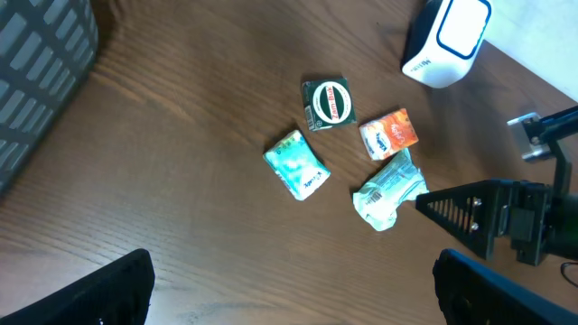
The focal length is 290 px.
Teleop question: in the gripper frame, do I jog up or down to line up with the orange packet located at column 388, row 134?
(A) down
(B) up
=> A
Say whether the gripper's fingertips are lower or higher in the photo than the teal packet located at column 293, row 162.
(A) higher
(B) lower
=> B
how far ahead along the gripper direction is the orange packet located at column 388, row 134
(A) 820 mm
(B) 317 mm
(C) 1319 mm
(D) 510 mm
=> B
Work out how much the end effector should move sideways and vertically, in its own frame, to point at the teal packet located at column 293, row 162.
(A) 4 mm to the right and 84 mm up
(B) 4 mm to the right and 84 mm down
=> B
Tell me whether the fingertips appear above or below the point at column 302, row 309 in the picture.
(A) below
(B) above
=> B
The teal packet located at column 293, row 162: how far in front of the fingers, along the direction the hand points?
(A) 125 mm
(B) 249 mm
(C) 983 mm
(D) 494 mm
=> B
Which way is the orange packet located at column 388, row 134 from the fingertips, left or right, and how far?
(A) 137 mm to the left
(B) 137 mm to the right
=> B
